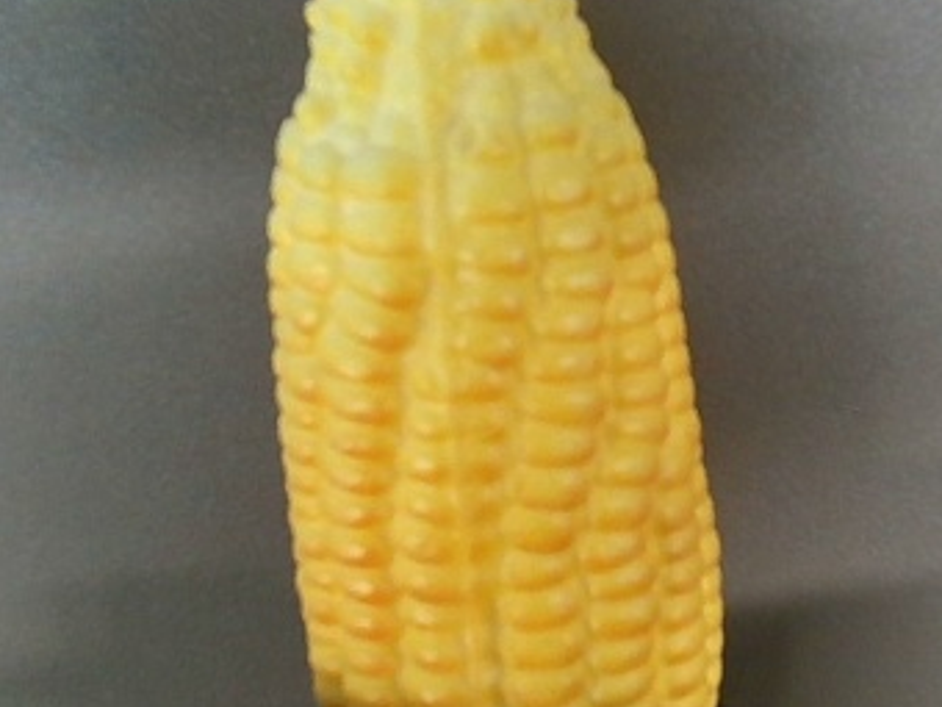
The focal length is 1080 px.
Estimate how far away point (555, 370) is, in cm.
9.9
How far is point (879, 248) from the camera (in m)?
0.135
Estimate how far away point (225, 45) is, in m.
0.128
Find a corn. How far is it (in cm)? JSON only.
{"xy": [500, 514], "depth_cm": 10.2}
